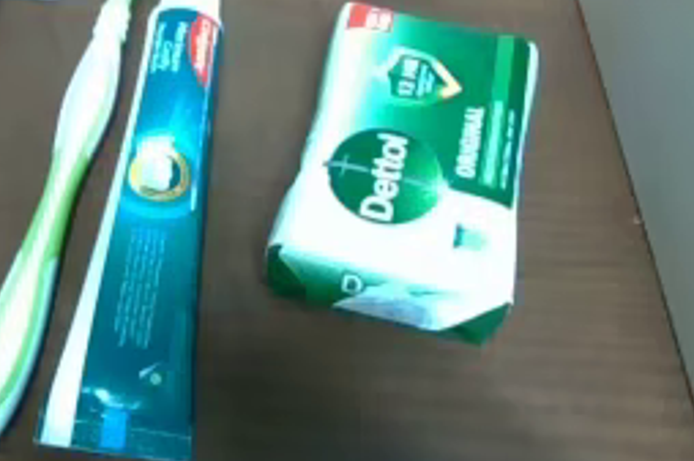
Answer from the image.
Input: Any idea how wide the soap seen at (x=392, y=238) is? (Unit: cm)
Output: That'd be about 5.2 centimetres.
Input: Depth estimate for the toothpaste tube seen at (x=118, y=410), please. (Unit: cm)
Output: It's about 19.7 centimetres away.
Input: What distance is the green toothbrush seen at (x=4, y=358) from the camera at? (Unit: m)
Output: That's 0.202 metres.
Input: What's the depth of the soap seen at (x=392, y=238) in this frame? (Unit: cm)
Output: About 20.3 centimetres from the camera.
